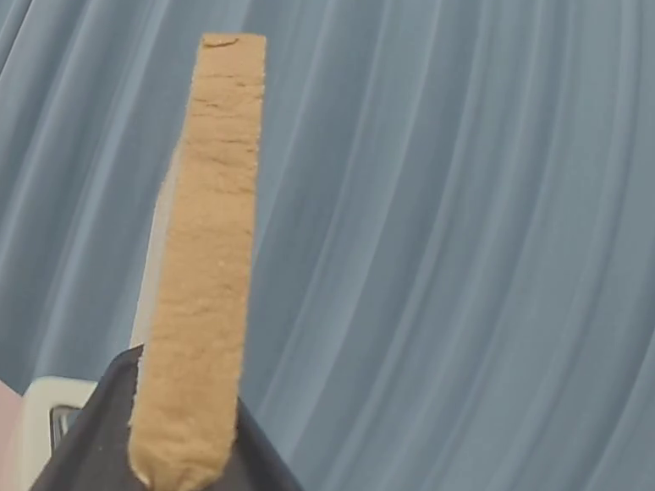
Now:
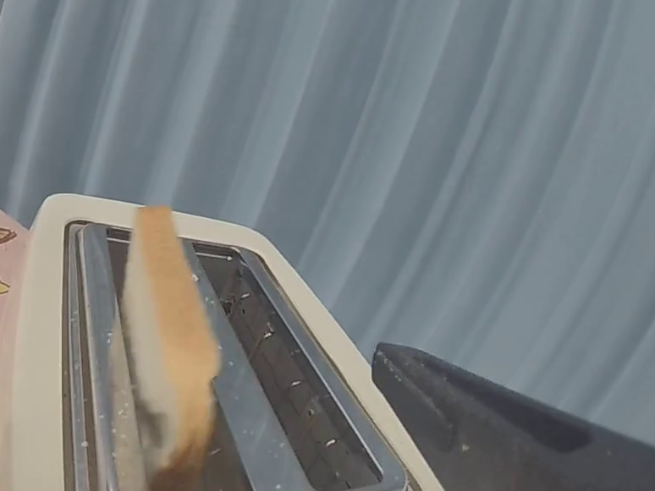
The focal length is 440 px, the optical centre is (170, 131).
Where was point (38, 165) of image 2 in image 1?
[2, 297]
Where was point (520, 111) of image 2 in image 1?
[469, 245]
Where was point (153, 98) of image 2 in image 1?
[119, 239]
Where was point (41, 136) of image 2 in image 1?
[7, 269]
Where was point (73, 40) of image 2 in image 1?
[43, 177]
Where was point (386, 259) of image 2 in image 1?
[348, 394]
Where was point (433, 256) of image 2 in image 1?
[395, 388]
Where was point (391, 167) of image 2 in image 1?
[349, 307]
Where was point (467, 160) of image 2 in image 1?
[422, 295]
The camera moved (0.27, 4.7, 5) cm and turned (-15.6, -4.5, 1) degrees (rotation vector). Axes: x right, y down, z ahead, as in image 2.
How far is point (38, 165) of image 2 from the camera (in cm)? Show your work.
Same point in image 1: (2, 297)
Lens distortion: too large to triangulate
Estimated depth ≈ 111.7 cm
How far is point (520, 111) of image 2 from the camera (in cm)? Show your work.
Same point in image 1: (469, 245)
Lens distortion: too large to triangulate
Estimated depth ≈ 65.2 cm
